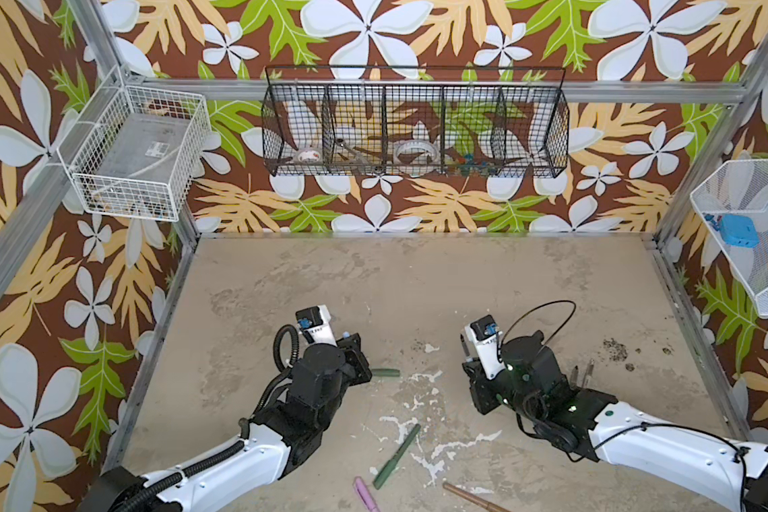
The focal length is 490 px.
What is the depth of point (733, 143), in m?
1.01
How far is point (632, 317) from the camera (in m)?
1.08
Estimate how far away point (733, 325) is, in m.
1.01
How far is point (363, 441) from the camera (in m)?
0.91
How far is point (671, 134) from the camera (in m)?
1.04
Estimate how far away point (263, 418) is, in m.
0.64
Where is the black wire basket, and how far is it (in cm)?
(387, 120), 98.5 cm
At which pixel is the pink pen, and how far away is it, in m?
(360, 484), 0.847 m
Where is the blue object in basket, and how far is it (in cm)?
(741, 231), 87.3 cm
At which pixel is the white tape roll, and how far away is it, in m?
(420, 154), 1.094 m
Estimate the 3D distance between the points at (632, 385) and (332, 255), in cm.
71.3
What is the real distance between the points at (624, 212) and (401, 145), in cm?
60.3
